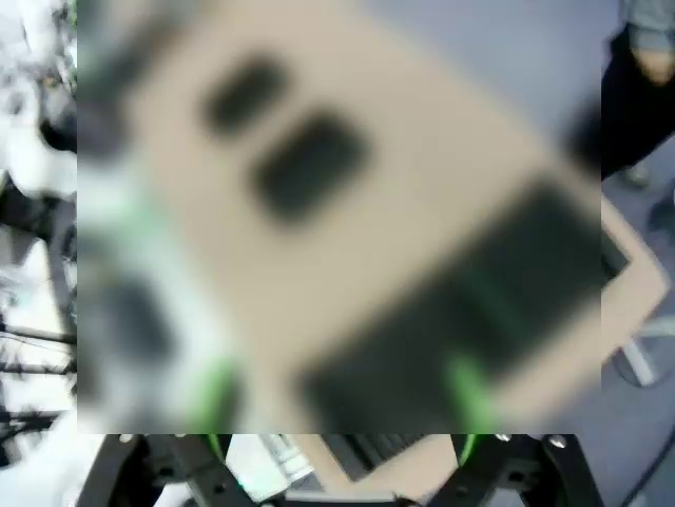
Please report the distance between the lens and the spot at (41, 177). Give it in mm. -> It's roughly 734 millimetres from the lens.
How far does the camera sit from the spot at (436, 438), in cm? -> About 48.4 centimetres.
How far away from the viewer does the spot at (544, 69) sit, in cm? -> The spot at (544, 69) sits about 139.7 centimetres away.
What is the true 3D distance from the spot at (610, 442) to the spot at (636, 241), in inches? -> Roughly 43.4 inches in a straight line.
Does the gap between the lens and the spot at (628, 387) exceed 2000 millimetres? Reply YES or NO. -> NO
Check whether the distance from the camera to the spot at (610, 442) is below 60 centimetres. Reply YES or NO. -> NO
